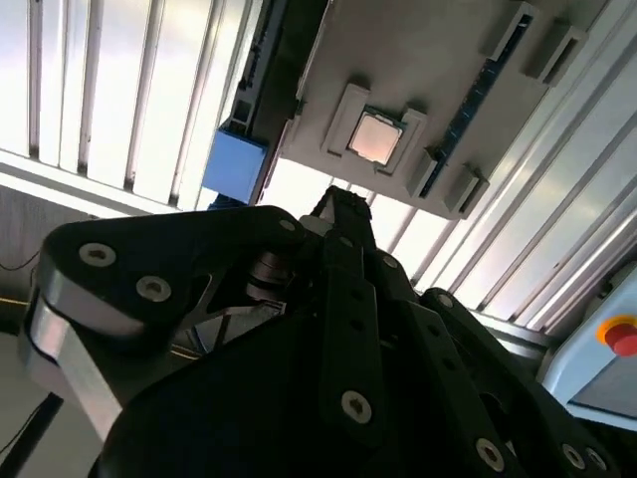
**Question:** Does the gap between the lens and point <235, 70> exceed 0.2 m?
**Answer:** yes

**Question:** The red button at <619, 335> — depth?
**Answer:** about 35.1 cm

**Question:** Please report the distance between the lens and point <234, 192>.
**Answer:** about 16.8 cm

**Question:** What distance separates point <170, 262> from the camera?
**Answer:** about 8.0 cm

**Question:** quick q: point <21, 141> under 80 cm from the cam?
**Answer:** yes

